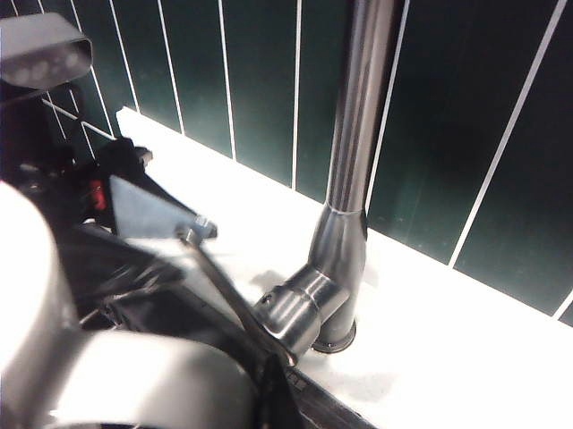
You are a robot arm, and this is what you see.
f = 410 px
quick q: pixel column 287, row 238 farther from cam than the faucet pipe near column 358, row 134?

Yep

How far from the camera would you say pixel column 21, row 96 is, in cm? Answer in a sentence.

The distance from the camera to pixel column 21, row 96 is 18.8 cm.

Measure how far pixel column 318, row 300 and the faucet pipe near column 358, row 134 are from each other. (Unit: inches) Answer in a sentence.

Between pixel column 318, row 300 and the faucet pipe near column 358, row 134, the distance is 4.7 in.

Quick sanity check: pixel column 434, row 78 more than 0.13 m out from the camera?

Yep

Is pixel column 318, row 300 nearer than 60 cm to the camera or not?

Yep

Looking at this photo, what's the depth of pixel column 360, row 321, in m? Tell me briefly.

Pixel column 360, row 321 is at a depth of 0.356 m.

